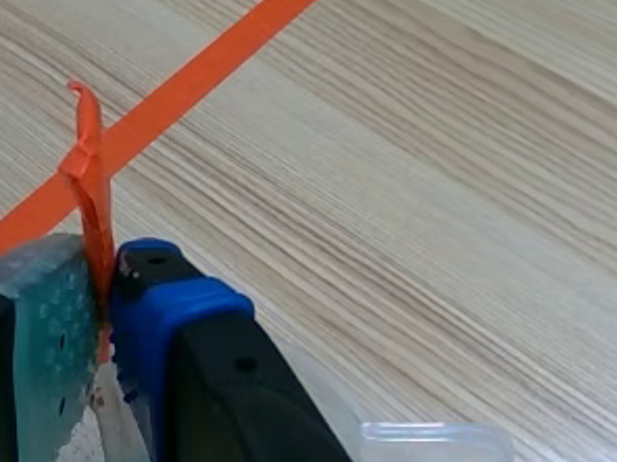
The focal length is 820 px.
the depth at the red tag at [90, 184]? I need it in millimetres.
Approx. 115mm.
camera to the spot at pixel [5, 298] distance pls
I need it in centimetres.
Approx. 9.7cm.
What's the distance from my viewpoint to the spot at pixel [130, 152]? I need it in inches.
Approx. 14.0in.
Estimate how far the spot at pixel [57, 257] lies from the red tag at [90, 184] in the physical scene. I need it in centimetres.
Approx. 1.2cm.
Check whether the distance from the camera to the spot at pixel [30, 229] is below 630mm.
Yes.
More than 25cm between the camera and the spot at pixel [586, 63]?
Yes.
